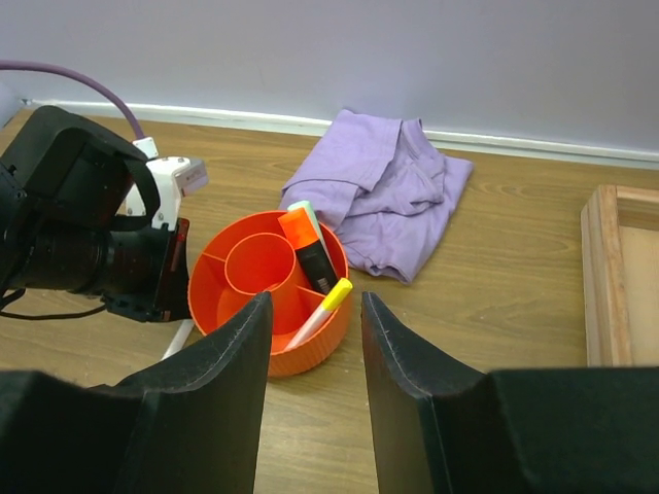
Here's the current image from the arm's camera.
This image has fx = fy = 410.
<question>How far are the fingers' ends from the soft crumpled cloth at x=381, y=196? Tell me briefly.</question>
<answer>Looks like 34.8 cm.</answer>
